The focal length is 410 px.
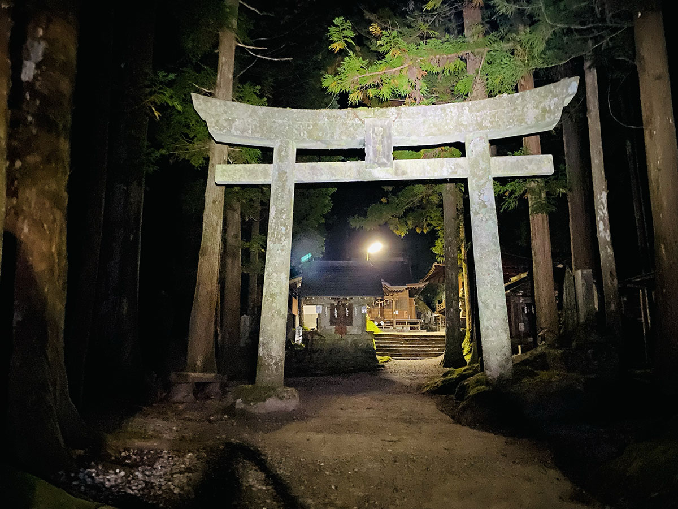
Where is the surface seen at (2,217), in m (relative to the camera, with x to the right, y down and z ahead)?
(-2.76, -0.30, 3.36)

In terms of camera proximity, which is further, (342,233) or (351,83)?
(342,233)

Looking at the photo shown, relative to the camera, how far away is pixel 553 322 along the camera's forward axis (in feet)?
31.8

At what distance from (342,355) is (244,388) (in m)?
10.9

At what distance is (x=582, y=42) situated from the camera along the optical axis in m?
8.60

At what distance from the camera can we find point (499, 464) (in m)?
4.99

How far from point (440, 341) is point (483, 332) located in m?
17.3

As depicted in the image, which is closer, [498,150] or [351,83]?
[351,83]

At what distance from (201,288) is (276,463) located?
15.9 ft

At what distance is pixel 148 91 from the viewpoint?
8.84 m

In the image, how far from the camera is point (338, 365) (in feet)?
58.2

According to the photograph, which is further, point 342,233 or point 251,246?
point 342,233

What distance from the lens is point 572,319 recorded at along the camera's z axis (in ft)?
34.8

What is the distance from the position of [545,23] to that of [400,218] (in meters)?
11.2

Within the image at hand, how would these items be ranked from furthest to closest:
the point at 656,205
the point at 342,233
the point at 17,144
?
the point at 342,233 → the point at 656,205 → the point at 17,144

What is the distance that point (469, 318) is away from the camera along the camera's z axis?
17.0 m

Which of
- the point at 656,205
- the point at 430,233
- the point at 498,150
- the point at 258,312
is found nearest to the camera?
the point at 656,205

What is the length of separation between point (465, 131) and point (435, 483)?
5895mm

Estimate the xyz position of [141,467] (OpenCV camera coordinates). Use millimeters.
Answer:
(-2142, 2307, 4449)

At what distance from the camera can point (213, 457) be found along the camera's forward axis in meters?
4.93

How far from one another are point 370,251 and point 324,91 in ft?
99.8

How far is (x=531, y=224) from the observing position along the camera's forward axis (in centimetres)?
1003

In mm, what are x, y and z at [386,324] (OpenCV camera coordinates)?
(4108, 6076, 35719)
